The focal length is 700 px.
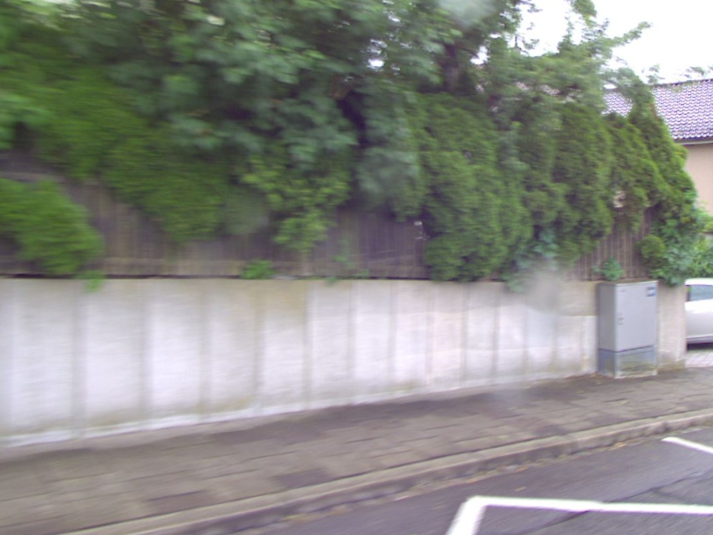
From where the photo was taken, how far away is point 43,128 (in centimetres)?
541

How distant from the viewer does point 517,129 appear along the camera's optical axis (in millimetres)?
7812

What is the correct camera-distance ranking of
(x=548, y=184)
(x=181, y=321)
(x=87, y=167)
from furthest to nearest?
(x=548, y=184), (x=181, y=321), (x=87, y=167)

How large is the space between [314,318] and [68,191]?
2350mm

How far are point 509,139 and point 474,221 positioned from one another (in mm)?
961

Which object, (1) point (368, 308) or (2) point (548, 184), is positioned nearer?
(1) point (368, 308)

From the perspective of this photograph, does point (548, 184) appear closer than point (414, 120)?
No

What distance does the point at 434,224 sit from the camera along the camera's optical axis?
741 centimetres

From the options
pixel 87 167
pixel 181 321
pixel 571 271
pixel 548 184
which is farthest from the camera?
pixel 571 271

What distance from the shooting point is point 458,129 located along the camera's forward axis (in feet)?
24.5

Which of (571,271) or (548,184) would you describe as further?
(571,271)

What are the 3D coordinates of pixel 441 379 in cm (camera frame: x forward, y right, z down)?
(766, 95, 120)

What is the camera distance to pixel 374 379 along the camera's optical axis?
7.19 m

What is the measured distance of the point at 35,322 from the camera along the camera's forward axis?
18.2 ft

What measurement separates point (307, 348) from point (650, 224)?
17.6ft

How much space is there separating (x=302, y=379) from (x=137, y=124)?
8.57ft

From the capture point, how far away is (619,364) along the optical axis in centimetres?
858

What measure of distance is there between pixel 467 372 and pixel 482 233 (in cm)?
158

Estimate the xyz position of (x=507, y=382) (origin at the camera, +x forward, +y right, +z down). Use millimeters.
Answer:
(8120, 1799, 1312)

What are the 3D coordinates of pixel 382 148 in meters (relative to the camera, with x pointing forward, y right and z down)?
(6.37, 0.25, -1.04)

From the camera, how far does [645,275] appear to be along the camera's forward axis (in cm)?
930

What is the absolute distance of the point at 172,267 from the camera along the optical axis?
6.13 metres

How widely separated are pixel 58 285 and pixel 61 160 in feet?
2.97
